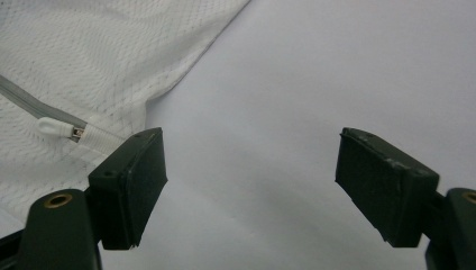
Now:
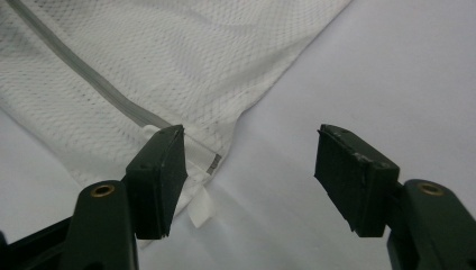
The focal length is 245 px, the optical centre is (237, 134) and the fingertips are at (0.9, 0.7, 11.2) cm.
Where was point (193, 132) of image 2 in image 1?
[96, 120]
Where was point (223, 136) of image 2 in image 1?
[133, 122]
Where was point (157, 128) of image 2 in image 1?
[63, 123]
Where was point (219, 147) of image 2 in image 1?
[129, 133]
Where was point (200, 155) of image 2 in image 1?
[107, 143]
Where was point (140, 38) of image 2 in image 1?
[56, 41]
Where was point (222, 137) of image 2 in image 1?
[132, 123]
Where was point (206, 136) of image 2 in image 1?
[110, 123]
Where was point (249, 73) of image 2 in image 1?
[161, 59]
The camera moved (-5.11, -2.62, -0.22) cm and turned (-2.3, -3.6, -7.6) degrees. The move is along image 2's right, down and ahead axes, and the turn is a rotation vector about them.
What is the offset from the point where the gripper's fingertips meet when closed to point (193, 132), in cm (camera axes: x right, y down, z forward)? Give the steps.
Match in image 1: (96, 120)
Lens distortion: small
With the camera's turn undone = (96, 120) rotated by (2.3, 3.6, 7.6) degrees = (119, 94)
Shift in x = 119 − 193 = -74 px
Pixels from centre = 119 − 237 = -118 px
Depth = (focal length × move right − pixels from centre × move ahead) / shift = (245 × (-5.11) − (-118) × (-0.22)) / (-74) = (-1251.95 − 25.96) / (-74) = -1277.91 / (-74) = 17.3 cm
Right of the camera = (x − centre x) × depth / focal length = (193 − 237) × 17.3 / 245 = -3.1 cm
Down from the camera = (y − centre y) × depth / focal length = (132 − 134) × 17.3 / 245 = -0.1 cm
Offset = (right, down, depth) − fingertips = (-3.1, -0.1, 17.3) − (0.9, 0.7, 11.2) = (-4.0, -0.8, 6.1) cm
Between the fingers? no
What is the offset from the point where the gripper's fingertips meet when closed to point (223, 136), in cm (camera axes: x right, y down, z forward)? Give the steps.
Match in image 1: (133, 122)
Lens distortion: small
With the camera's turn undone = (133, 122) rotated by (2.3, 3.6, 7.6) degrees = (153, 100)
Shift in x = 153 − 223 = -70 px
Pixels from centre = 153 − 237 = -84 px
Depth = (focal length × move right − pixels from centre × move ahead) / shift = (245 × (-5.11) − (-84) × (-0.22)) / (-70) = (-1251.95 − 18.48) / (-70) = -1270.43 / (-70) = 18.1 cm
Right of the camera = (x − centre x) × depth / focal length = (223 − 237) × 18.1 / 245 = -1.0 cm
Down from the camera = (y − centre y) × depth / focal length = (136 − 134) × 18.1 / 245 = 0.1 cm
Offset = (right, down, depth) − fingertips = (-1.0, 0.1, 18.1) − (0.9, 0.7, 11.2) = (-1.9, -0.6, 6.9) cm
Between the fingers? no
